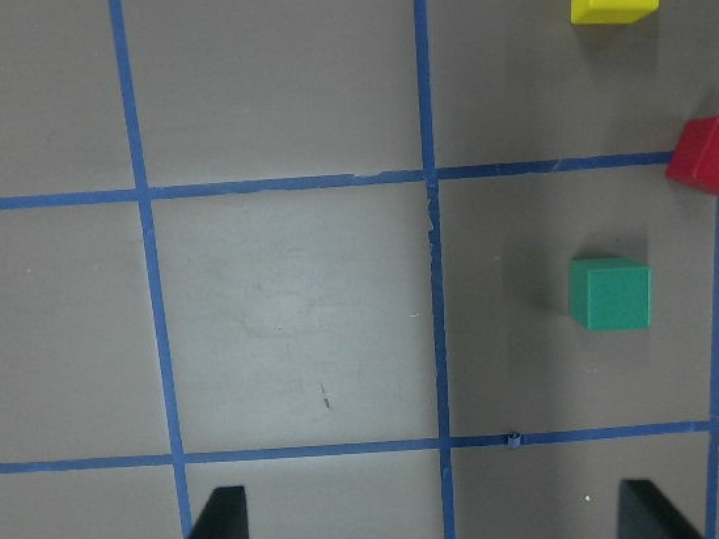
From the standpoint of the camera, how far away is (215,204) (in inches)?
20.10

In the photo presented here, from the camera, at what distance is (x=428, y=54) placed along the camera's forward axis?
1.583 ft

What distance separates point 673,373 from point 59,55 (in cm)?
57.6

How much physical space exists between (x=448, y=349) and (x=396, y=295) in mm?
67

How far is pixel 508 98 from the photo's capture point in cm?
48.5

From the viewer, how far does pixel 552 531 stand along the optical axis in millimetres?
549

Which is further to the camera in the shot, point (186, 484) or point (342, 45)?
point (186, 484)

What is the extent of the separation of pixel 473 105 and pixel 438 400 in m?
0.253

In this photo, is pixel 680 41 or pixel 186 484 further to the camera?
pixel 186 484

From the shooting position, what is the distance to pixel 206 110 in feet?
1.631

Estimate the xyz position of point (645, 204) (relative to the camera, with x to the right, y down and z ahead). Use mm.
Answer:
(236, -54, 496)

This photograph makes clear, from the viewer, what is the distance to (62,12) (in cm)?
48.9

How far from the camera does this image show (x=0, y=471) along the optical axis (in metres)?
0.560

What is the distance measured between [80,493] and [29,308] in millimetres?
177

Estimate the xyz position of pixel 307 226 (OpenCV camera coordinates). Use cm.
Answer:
(-4.4, -3.6, 51.0)

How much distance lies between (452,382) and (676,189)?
247 mm

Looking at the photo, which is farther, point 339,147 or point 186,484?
point 186,484

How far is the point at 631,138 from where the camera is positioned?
48.7 cm

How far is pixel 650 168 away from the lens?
491 mm

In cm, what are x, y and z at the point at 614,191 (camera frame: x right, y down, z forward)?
(21.1, -6.4, 49.5)

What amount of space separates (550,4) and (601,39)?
1.94 inches
